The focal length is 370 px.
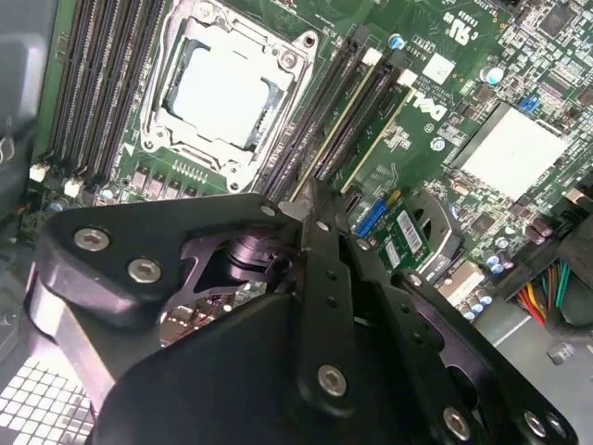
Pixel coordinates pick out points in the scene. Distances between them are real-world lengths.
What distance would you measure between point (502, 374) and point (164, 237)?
9.3 cm

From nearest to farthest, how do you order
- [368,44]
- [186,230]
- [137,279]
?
1. [137,279]
2. [186,230]
3. [368,44]

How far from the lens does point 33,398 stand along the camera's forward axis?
0.630 ft

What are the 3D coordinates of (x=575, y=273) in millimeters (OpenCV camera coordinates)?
(169, 33, 218)

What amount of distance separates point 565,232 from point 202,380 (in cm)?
24.9

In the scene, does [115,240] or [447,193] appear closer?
[115,240]

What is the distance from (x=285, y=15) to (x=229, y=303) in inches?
7.67

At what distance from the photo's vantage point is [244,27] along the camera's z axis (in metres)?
0.18

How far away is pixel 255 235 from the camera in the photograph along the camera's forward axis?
4.50 inches

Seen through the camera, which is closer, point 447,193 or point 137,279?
point 137,279

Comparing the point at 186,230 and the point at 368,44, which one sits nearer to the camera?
the point at 186,230

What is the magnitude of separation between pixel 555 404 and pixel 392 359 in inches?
7.65

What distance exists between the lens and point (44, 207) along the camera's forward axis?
24.3 cm

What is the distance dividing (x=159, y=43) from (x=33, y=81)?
7.5 cm

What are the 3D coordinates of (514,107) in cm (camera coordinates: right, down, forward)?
(12.0, -6.2, 19.9)

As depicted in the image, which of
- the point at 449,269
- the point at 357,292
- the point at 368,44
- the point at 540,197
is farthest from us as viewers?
the point at 449,269

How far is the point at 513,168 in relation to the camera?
20.8 centimetres

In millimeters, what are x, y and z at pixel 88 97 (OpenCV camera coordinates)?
(-114, -67, 200)

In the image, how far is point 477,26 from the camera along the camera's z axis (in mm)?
182

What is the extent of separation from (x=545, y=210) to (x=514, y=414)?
19.4 centimetres

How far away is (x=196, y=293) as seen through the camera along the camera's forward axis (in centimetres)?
10.1

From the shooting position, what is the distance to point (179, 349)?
6.5 centimetres

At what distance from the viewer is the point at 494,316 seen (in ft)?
0.88
